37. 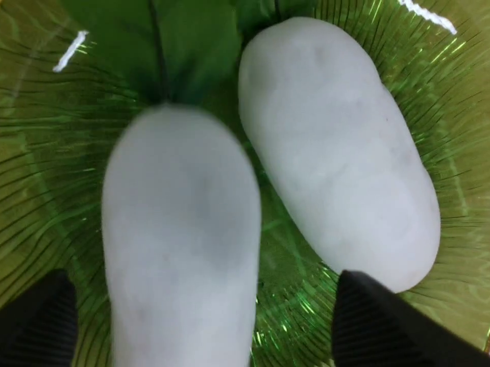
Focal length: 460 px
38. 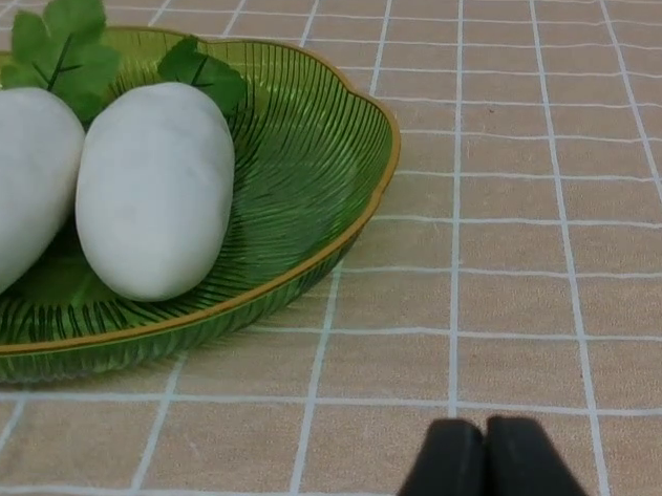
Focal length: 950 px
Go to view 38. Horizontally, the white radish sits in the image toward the left.
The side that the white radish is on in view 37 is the right.
